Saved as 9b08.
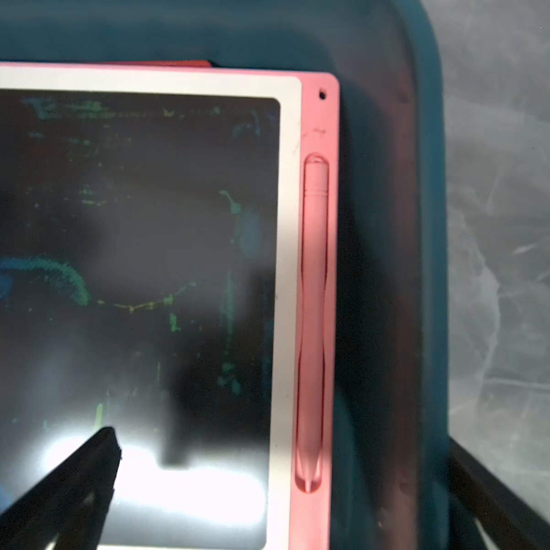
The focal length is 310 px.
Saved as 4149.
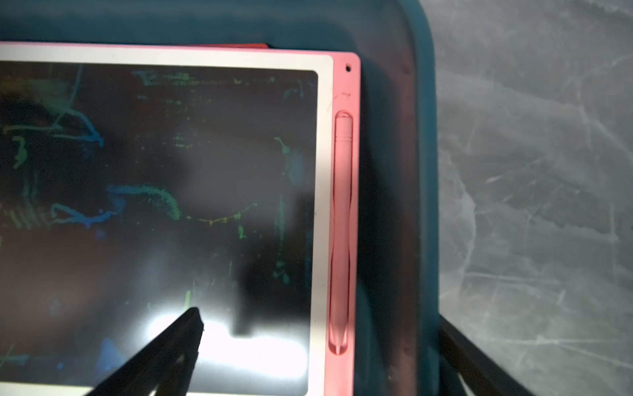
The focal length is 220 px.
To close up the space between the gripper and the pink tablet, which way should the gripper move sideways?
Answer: left
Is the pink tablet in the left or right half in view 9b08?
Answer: left
